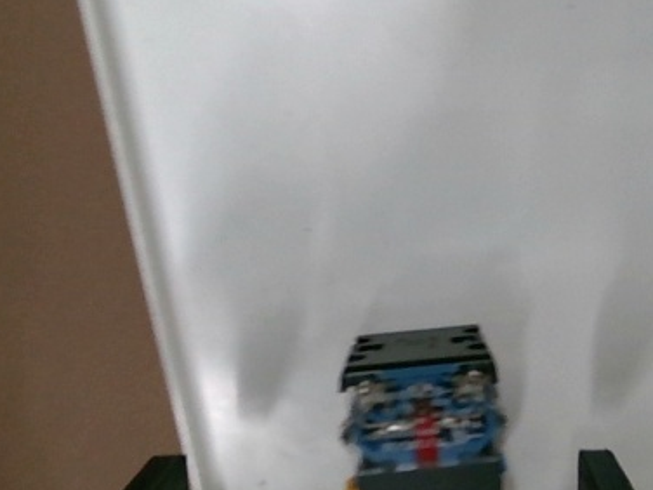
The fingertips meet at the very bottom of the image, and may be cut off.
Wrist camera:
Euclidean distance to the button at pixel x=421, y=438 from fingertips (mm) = 14
